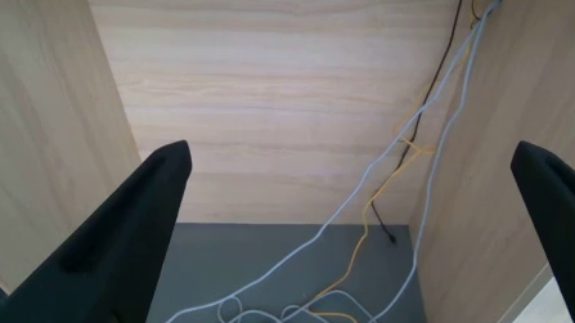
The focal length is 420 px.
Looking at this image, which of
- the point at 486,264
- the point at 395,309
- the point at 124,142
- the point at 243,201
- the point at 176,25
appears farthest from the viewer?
the point at 243,201

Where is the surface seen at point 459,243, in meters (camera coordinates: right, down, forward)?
(0.358, 0.173, 0.868)

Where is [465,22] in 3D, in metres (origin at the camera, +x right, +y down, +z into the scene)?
(0.330, -0.256, 0.788)

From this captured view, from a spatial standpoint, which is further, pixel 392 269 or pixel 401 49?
pixel 392 269

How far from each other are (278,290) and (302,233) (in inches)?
7.02

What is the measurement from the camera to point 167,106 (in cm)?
96.9

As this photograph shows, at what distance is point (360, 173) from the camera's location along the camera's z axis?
3.583 feet

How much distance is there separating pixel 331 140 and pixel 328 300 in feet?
1.327

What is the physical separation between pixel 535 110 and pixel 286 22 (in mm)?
463

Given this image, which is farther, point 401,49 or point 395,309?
point 395,309

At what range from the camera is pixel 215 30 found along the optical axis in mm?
845

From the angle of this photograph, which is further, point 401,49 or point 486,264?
point 401,49

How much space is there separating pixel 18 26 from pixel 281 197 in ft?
2.277

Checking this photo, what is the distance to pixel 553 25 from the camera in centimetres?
57.2

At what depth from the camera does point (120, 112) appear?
95.4 centimetres

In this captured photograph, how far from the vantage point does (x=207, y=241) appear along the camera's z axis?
1.198m

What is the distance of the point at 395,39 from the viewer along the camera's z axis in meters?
0.837

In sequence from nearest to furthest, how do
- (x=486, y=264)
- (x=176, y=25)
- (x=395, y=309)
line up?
(x=486, y=264), (x=176, y=25), (x=395, y=309)

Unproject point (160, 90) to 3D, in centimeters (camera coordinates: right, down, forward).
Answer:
(-26.3, -14.5, 94.0)

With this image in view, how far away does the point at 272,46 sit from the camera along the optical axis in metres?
0.864

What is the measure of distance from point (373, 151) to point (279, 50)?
1.124ft

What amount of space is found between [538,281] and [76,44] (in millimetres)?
836

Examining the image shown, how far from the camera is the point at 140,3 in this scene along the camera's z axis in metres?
0.813
